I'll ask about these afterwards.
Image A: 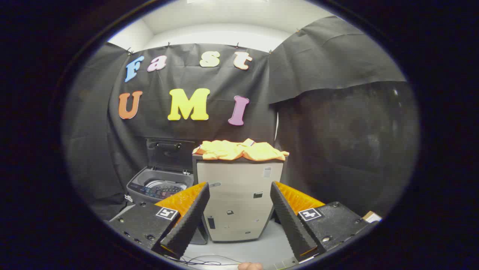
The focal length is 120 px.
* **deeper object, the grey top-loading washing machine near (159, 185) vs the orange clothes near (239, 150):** the grey top-loading washing machine
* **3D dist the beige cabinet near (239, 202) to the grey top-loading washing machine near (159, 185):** 51.5 cm
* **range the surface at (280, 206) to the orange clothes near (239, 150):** 38.0 cm
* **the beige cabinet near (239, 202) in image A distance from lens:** 48.7 cm
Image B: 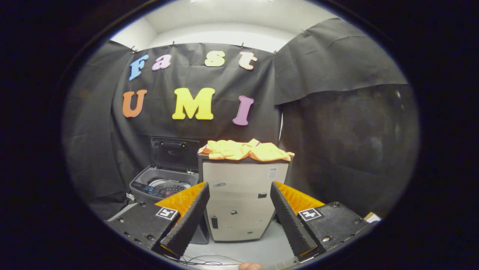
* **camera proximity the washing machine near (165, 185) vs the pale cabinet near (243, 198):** the pale cabinet
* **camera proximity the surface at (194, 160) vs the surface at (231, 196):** the surface at (231, 196)
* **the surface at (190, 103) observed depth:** 93.0 cm
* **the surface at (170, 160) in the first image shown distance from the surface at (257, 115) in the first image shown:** 81.3 cm
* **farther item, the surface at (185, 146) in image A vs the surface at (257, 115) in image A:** the surface at (257, 115) in image A
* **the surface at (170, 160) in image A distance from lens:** 65.6 cm
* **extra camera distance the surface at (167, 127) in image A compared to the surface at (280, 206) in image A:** 80.5 cm
